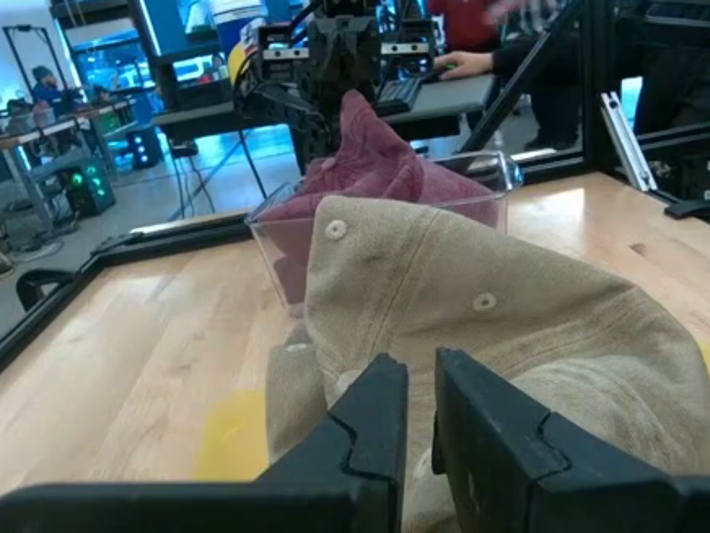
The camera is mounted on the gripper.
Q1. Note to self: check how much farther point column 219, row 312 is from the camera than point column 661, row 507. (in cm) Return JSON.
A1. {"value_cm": 52.3}

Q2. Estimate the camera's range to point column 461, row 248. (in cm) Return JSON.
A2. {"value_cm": 20.2}

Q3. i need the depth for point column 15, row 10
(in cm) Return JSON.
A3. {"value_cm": 450.6}

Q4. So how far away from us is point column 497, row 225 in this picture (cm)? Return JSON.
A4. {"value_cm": 44.4}

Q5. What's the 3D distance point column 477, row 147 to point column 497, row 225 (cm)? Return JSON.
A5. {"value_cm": 34.2}

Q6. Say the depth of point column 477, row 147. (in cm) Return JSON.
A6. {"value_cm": 75.2}

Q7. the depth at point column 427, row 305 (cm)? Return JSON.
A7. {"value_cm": 20.5}

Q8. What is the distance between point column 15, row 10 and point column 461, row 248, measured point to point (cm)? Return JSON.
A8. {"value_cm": 563.2}

